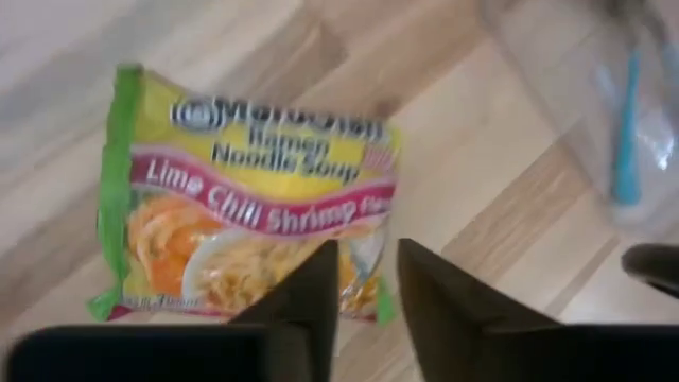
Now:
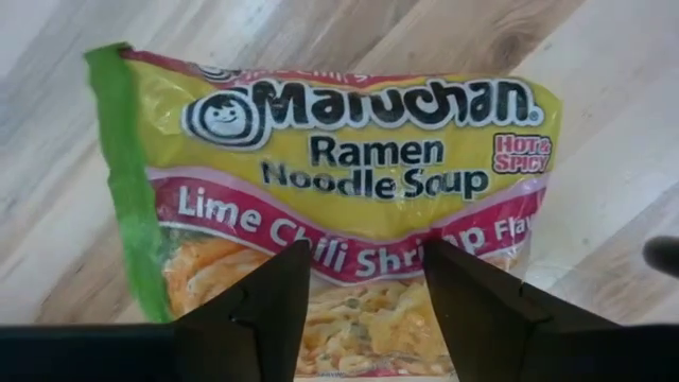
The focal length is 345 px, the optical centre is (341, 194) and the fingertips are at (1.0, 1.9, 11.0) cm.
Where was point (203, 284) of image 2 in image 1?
[155, 228]
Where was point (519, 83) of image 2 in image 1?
[379, 119]
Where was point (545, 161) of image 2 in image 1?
[393, 166]
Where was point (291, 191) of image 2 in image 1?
[229, 164]
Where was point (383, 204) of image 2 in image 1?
[288, 176]
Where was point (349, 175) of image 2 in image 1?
[269, 154]
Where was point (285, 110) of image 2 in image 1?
[234, 111]
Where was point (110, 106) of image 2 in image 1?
[124, 100]
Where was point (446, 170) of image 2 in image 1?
[330, 160]
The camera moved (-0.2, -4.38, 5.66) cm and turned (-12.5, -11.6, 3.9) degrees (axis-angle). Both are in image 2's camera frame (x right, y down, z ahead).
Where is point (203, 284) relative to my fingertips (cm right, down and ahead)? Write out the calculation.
Match in image 1: (155, 228)
Lens distortion: small
Corrected for the turn = (155, 228) rotated by (12.5, 11.6, -3.9) degrees = (238, 162)
Disparity in y = 162 - 284 = -122 px
Pixels from centre = 162 - 194 = -32 px
Depth = (focal length * move down - pixels from centre * move ahead) / disparity = (345 * (-4.38) - (-32) * 5.66) / (-122) = (-1511.1 - (-181.12)) / (-122) = -1329.98 / (-122) = 10.9 cm
Right of the camera = (x - centre x) * depth / focal length = (203 - 341) * 10.9 / 345 = -4.4 cm
Down from the camera = (y - centre y) * depth / focal length = (284 - 194) * 10.9 / 345 = 2.8 cm
Offset = (right, down, depth) - fingertips = (-4.4, 2.8, 10.9) - (1.0, 1.9, 11.0) = (-5.4, 0.9, -0.1) cm
If I closed now, would that point be between the fingertips? no
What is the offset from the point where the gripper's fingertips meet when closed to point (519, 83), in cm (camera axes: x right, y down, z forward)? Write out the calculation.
Match in image 1: (379, 119)
Lens distortion: small
Corrected for the turn = (379, 119) rotated by (12.5, 11.6, -3.9) degrees = (450, 24)
Disparity in x = 450 - 519 = -69 px
Pixels from centre = 450 - 341 = 109 px
Depth = (focal length * move right - pixels from centre * move ahead) / disparity = (345 * (-0.2) - 109 * 5.66) / (-69) = (-69 - 616.94) / (-69) = -685.94 / (-69) = 9.9 cm
Right of the camera = (x - centre x) * depth / focal length = (519 - 341) * 9.9 / 345 = 5.1 cm
Down from the camera = (y - centre y) * depth / focal length = (83 - 194) * 9.9 / 345 = -3.2 cm
Offset = (right, down, depth) - fingertips = (5.1, -3.2, 9.9) - (1.0, 1.9, 11.0) = (4.1, -5.1, -1.1) cm
If I closed now, would that point be between the fingertips? no
